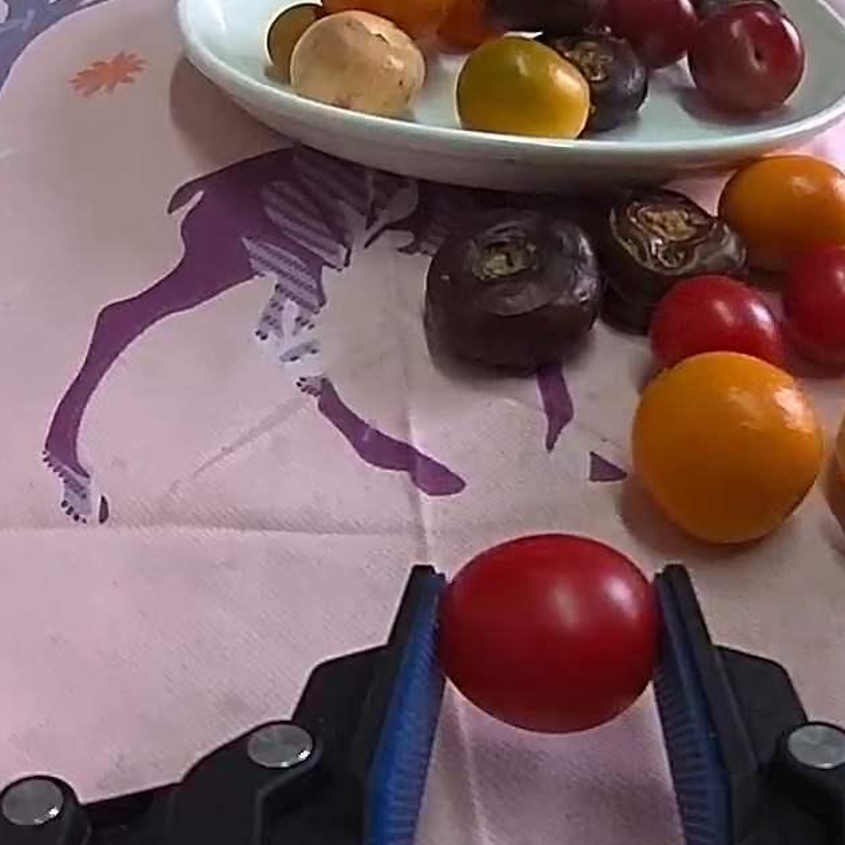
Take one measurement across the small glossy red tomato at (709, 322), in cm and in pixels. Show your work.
Actual size ≈ 2.8 cm
Endpoints: (650, 322), (777, 322)
Size in the image = 777 - 650 = 127 px
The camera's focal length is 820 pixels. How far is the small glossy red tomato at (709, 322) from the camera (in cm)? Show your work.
Distance from the camera = focal length × actual size / size in the image = 820 × 2.8 / 127 = 18.1 cm
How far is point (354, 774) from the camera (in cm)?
7.6
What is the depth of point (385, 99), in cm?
22.3
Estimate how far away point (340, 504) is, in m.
0.162
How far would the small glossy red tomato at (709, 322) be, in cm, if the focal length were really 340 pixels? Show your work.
Distance from the camera = focal length × actual size / size in the image = 340 × 2.8 / 127 = 7.5 cm
